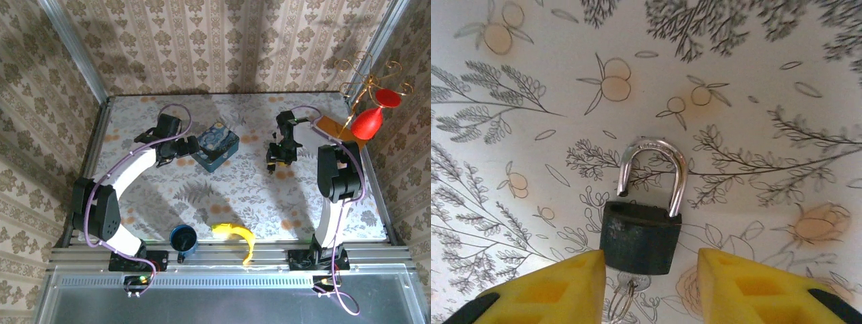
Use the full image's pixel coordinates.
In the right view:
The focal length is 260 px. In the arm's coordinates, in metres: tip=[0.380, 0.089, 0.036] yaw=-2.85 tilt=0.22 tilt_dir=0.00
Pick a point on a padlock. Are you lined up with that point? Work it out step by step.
Padlock: pixel (641, 229)
Where the gripper would land: (657, 240)
Gap right in the image ≈ -0.006 m
Gap up in the image ≈ 0.004 m
Image right, in the arm's axes = (cos(yaw), sin(yaw)) = (cos(-2.85), sin(-2.85)) = (-0.958, -0.287)
Image up, in the arm's axes = (-sin(yaw), cos(yaw)) = (0.287, -0.958)
Move = gap right × image right + gap up × image up = -0.006 × (-0.958, -0.287) + 0.004 × (0.287, -0.958) = (0.007, -0.002) m
Goal = tip + move = (0.380, 0.089) + (0.007, -0.002) = (0.387, 0.087) m
Length of the move = √(0.007² + (-0.002)²) = 0.007 m
Lined up (within 0.02 m)? 0.007 < 0.02, so yes
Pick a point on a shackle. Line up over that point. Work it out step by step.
Shackle: pixel (653, 158)
Where the gripper would land: (657, 240)
Gap right in the image ≈ -0.003 m
Gap up in the image ≈ 0.030 m
Image right, in the arm's axes = (cos(yaw), sin(yaw)) = (cos(-2.85), sin(-2.85)) = (-0.958, -0.287)
Image up, in the arm's axes = (-sin(yaw), cos(yaw)) = (0.287, -0.958)
Move = gap right × image right + gap up × image up = -0.003 × (-0.958, -0.287) + 0.030 × (0.287, -0.958) = (0.011, -0.028) m
Goal = tip + move = (0.380, 0.089) + (0.011, -0.028) = (0.391, 0.061) m
Length of the move = √(0.011² + (-0.028)²) = 0.030 m
Lined up to begin with (within 0.02 m)? 0.030 ≥ 0.02, so no
